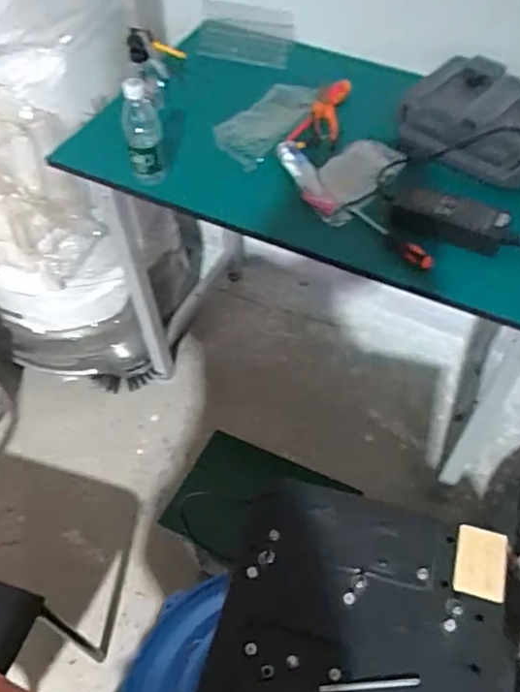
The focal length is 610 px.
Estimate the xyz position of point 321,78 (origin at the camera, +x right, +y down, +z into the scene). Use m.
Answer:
(0.134, -0.578, 1.365)

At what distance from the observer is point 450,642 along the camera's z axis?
18.27 inches

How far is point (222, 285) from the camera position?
204.5 centimetres

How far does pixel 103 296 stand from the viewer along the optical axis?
1557 millimetres

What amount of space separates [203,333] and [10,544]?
75.8cm

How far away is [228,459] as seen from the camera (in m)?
1.256

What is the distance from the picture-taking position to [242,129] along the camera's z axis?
3.986 ft

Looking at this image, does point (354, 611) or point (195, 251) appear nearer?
point (354, 611)

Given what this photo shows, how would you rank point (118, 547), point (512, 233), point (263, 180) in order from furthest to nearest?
point (118, 547)
point (263, 180)
point (512, 233)

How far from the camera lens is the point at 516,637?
1.208 m

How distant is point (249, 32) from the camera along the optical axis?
1.510 m

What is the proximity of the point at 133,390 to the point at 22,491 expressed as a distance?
391mm

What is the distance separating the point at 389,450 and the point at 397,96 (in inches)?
34.76

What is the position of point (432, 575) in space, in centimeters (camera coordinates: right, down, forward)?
(14.5, 19.3, 49.7)

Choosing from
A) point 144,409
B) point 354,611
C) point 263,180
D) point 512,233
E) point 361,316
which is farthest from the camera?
point 361,316

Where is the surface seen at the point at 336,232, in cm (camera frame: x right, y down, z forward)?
(13.0, -19.3, 104.8)

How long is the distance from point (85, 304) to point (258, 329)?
0.521 meters

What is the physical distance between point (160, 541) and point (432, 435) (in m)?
0.772

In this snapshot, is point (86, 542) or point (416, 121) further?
point (86, 542)

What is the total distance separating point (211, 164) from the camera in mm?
1141

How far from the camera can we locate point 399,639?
1.532 ft

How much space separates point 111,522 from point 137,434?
0.269m

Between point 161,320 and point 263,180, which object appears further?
point 161,320
